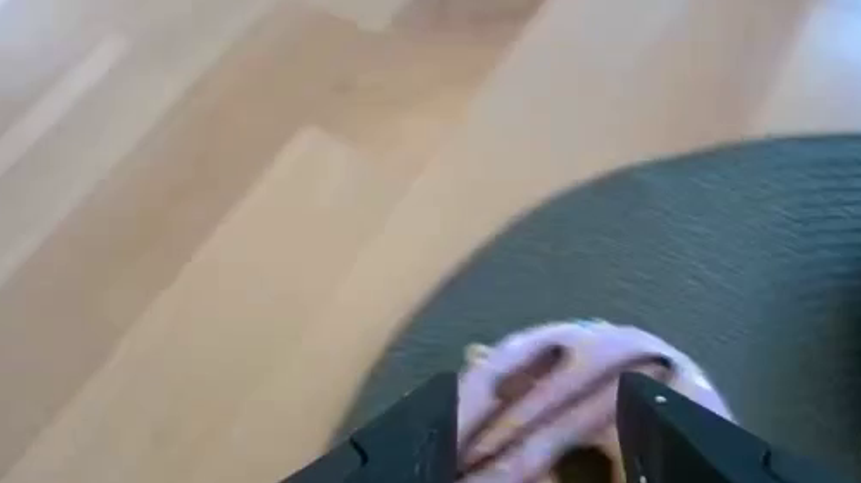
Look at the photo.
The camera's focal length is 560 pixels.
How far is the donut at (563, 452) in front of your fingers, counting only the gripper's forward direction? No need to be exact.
4 cm
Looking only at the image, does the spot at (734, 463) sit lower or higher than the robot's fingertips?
Lower
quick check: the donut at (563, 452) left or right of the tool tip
Right
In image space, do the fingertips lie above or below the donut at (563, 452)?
Above
